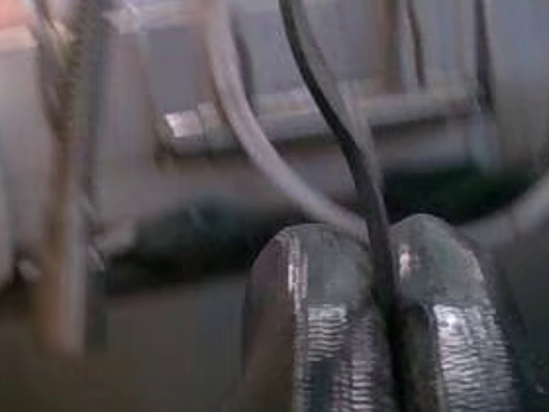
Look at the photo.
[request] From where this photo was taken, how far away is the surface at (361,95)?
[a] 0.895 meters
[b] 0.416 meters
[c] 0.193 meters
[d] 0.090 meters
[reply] [b]
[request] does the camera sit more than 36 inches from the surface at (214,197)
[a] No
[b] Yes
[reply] [a]
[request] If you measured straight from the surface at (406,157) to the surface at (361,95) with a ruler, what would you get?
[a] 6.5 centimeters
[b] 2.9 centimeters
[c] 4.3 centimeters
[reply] [a]
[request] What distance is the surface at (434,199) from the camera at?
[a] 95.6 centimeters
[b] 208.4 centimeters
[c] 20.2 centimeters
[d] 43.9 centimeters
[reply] [d]
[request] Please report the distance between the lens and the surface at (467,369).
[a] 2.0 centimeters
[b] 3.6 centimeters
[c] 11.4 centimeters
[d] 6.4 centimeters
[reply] [d]
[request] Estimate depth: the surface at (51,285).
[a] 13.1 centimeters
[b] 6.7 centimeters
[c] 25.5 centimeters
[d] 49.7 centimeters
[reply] [c]
